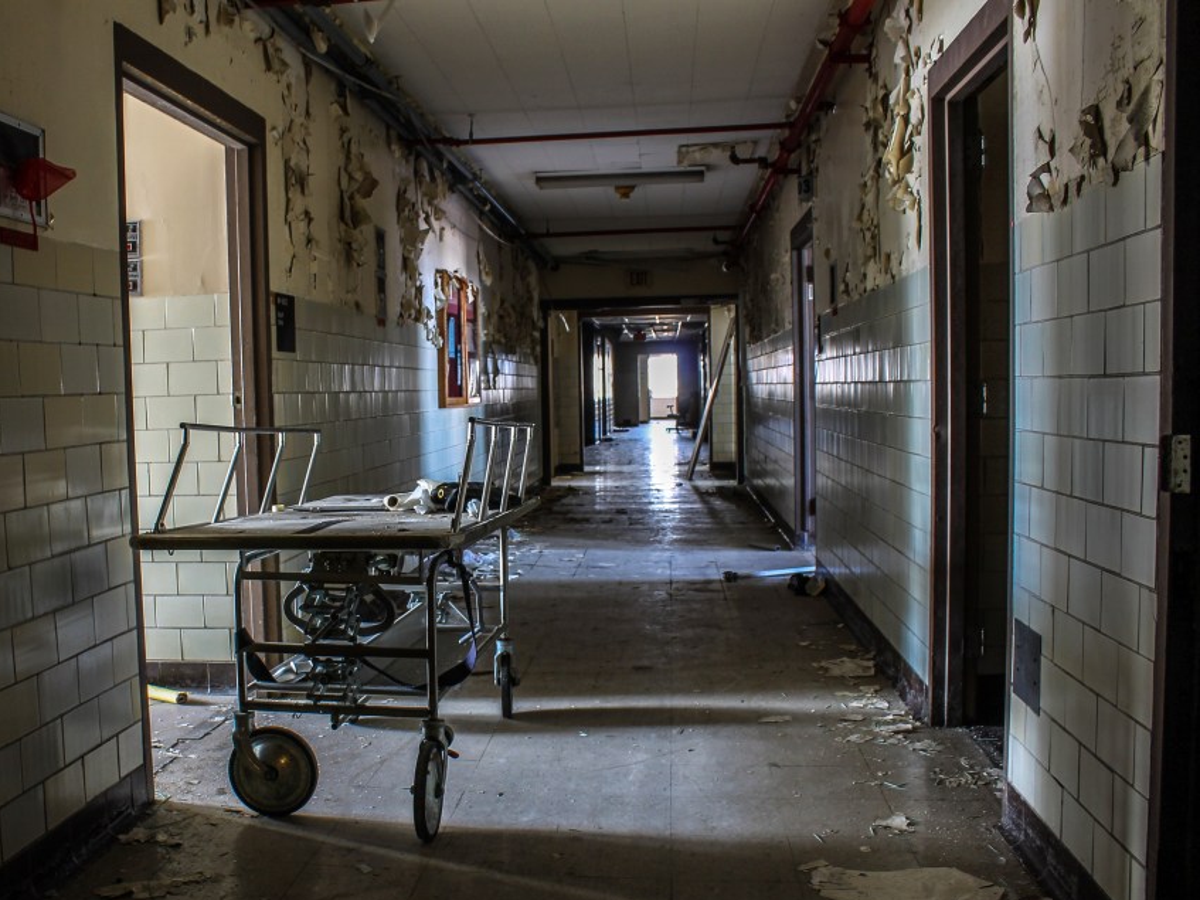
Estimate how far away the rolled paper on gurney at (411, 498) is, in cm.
308.6
